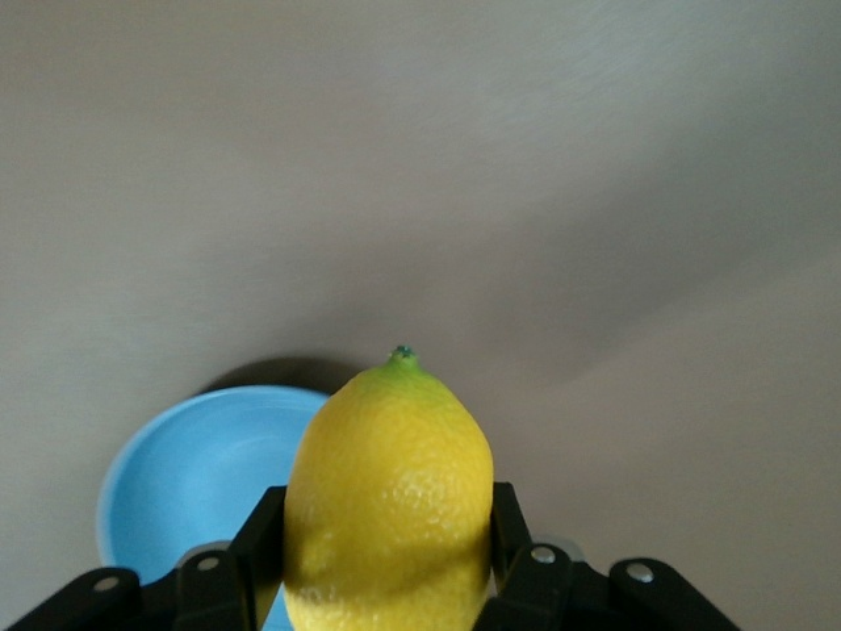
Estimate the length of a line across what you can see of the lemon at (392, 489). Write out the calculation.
Actual size: about 5.6 cm
Endpoints: (288, 489), (492, 489)
Apparent size = 492 - 288 = 204 px
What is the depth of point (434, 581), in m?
0.123
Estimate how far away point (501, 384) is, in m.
0.281
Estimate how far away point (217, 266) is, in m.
0.268
